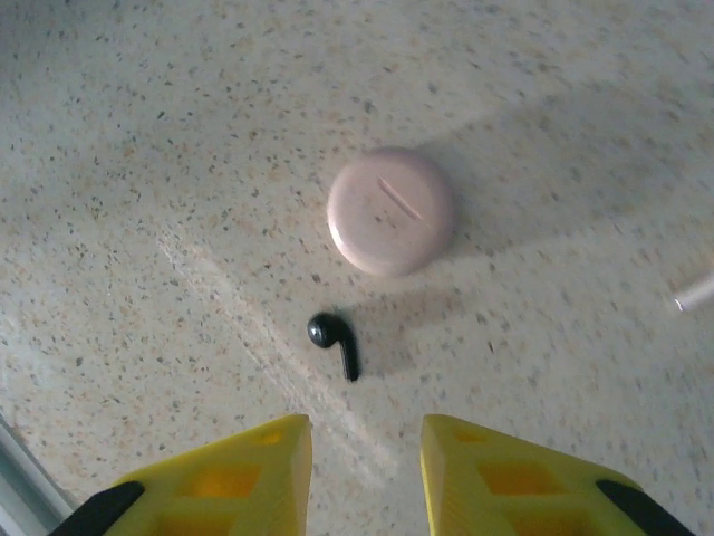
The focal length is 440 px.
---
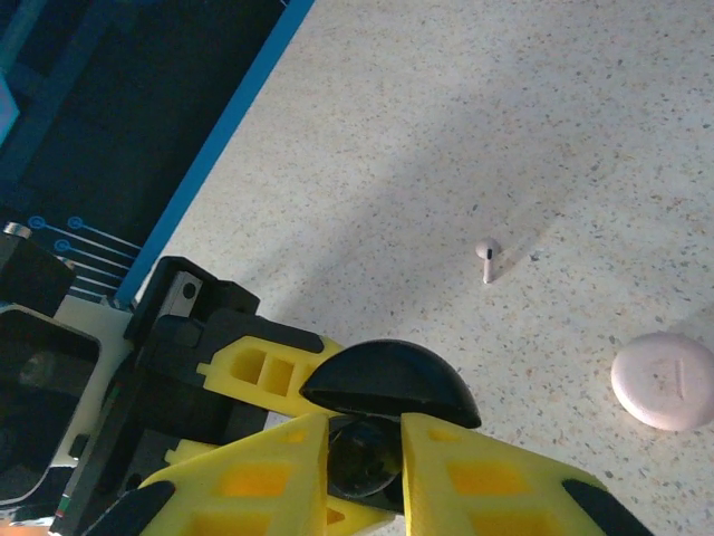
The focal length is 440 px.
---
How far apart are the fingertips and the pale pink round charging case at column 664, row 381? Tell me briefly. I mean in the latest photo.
Distance is 7.8 in.

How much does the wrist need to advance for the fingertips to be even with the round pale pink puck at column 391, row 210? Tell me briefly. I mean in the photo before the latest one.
Looks like 3.3 in.

